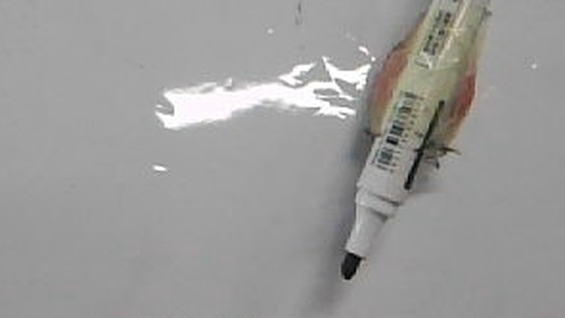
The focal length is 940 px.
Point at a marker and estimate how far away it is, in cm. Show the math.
Position in the image: (424, 87)
Edges: (401, 43), (473, 72)
Size in the image = sqrt((473 - 401)**2 + (72 - 43)**2) = 78 px
Real size ~ 2.3 cm
Depth = focal length * real size / size in the image = 940 * 2.3 / 78 = 27.7 cm
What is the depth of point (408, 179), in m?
0.275
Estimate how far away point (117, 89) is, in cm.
28.6
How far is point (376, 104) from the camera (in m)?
0.289
